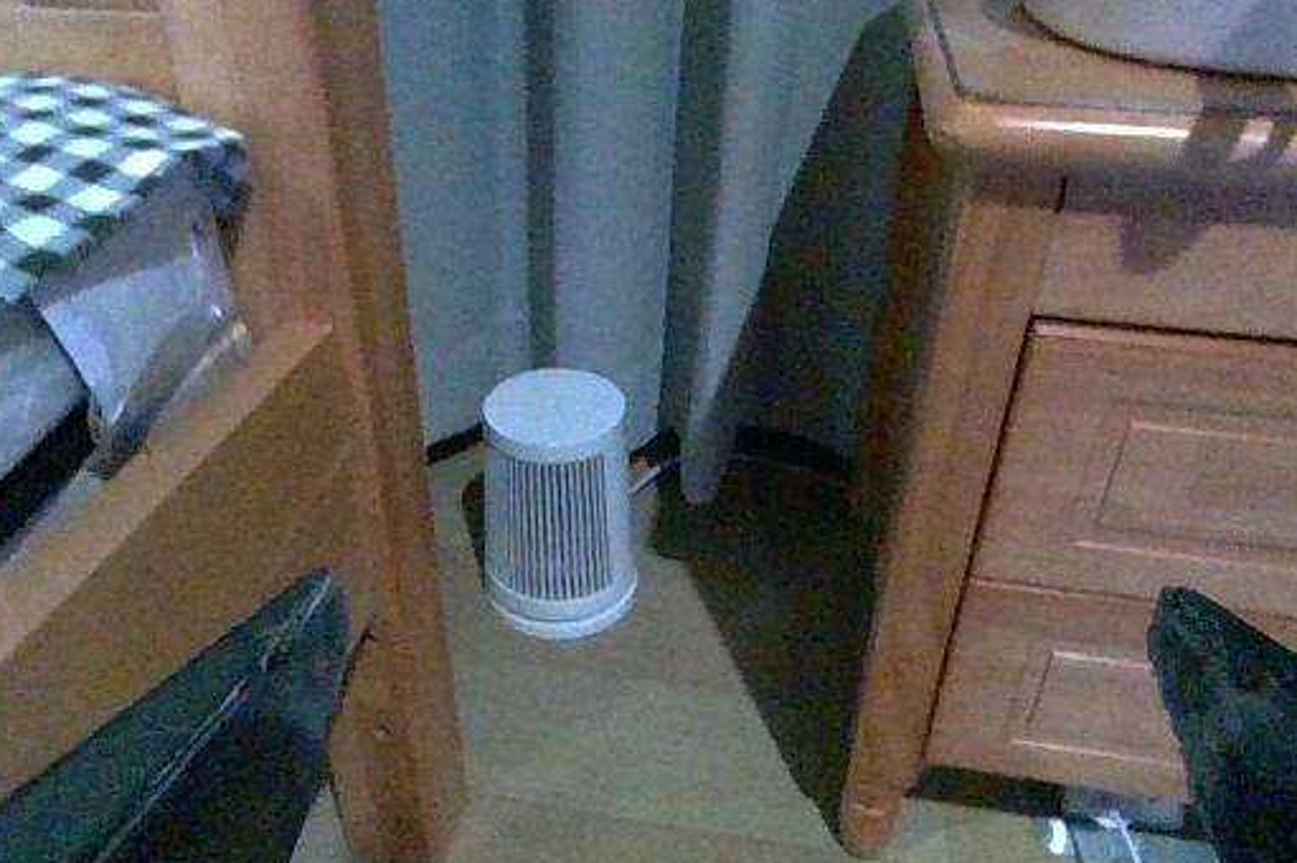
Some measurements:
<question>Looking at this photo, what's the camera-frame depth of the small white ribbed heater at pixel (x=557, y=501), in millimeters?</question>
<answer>roughly 783 millimeters</answer>
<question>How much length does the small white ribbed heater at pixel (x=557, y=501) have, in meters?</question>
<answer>roughly 0.221 meters</answer>
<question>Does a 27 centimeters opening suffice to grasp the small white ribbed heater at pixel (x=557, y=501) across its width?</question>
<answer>yes</answer>
